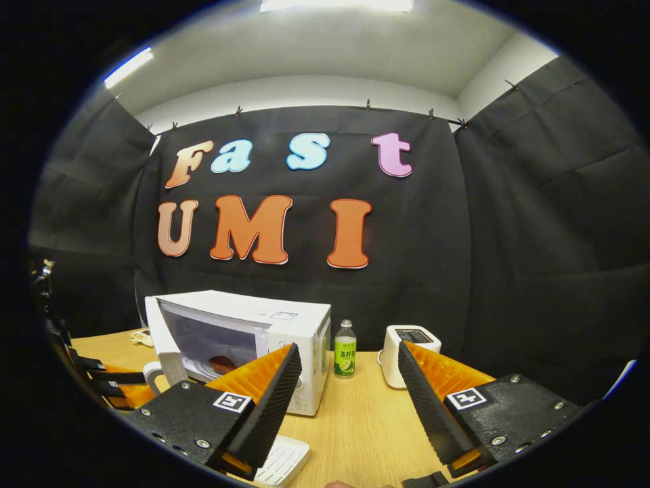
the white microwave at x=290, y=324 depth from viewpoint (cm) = 34.9
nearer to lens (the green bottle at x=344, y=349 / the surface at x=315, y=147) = green bottle at x=344, y=349
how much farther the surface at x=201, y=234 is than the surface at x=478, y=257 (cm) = 12.9
